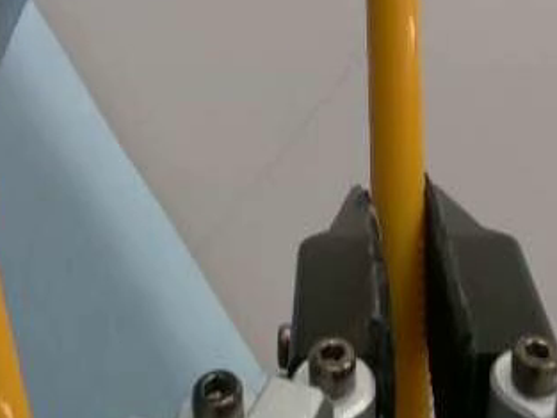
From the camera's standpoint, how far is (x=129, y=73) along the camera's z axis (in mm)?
728

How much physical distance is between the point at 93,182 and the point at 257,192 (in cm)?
17.5

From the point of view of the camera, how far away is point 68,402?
1.746 ft

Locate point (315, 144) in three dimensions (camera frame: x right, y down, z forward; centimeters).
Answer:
(4.4, -5.4, 65.8)

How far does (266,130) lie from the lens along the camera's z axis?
0.68m

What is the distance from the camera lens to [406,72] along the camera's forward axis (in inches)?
4.67

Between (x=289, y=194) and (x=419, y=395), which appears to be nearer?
(x=419, y=395)

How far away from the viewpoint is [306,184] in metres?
0.65

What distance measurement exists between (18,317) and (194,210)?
0.674 feet

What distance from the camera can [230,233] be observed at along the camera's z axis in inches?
26.36

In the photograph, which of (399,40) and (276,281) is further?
(276,281)

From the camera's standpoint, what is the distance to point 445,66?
62.0cm

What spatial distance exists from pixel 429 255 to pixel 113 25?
2.228ft

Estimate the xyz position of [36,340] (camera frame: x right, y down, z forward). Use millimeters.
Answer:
(-219, 91, 550)

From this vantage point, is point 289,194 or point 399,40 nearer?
point 399,40

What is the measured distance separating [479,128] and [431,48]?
0.280ft

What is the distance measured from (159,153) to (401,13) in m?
0.61

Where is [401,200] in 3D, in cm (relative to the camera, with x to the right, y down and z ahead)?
(2.6, -0.1, 11.8)

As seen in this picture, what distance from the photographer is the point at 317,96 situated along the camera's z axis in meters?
0.66

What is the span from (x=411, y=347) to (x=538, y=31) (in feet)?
1.85

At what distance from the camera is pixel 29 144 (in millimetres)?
604
